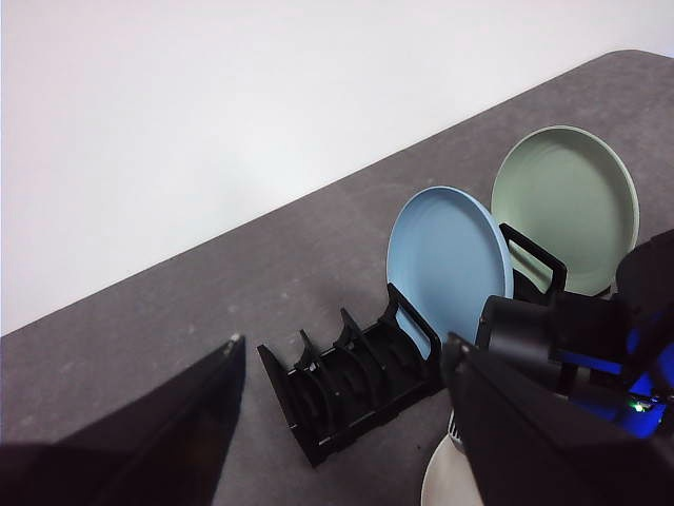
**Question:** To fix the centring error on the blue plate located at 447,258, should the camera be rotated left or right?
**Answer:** right

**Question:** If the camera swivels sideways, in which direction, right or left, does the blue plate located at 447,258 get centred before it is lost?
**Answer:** right

